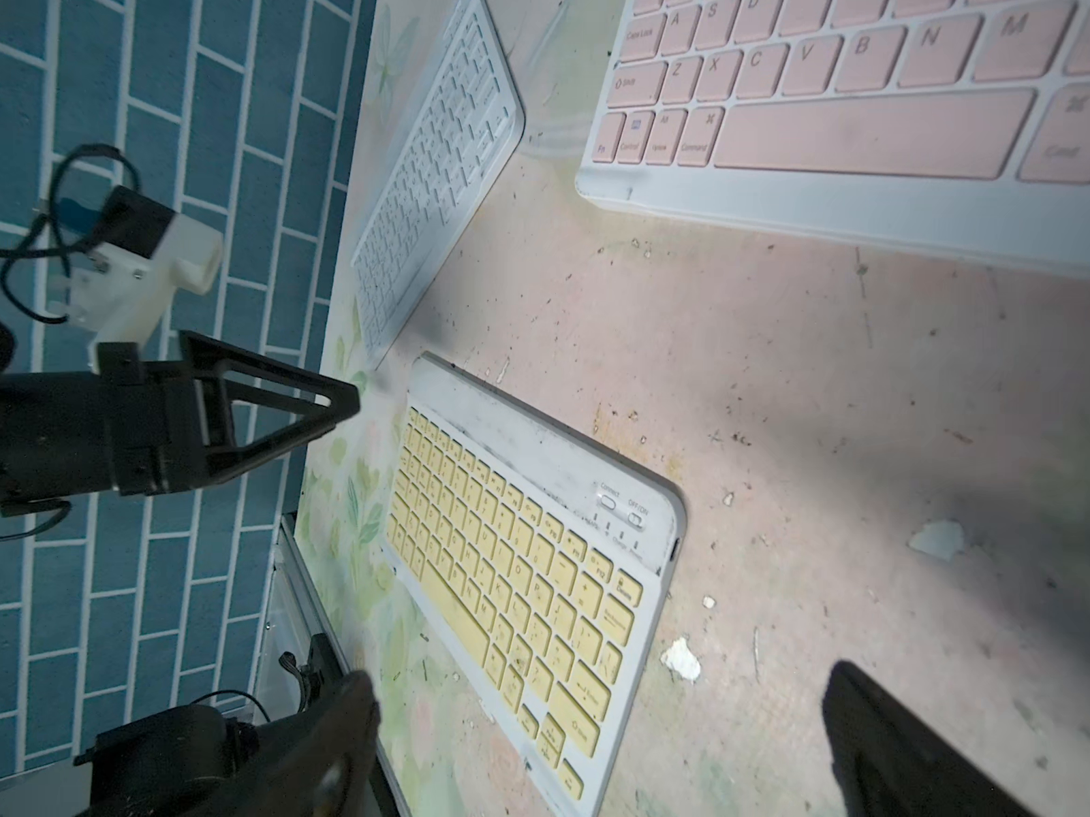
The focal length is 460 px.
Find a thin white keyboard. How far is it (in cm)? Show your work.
Pixel: (467, 129)
Endpoints: (367, 364), (499, 44)
Size in pixels = √((499 - 367)² + (364 - 44)²) = 346 px
True size ≈ 25.7 cm
Distance from the camera = focal length · true size / size in pixels = 460 · 25.7 / 346 = 34.2 cm
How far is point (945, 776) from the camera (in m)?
0.065
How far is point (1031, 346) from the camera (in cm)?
11.1
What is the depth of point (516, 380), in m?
0.258
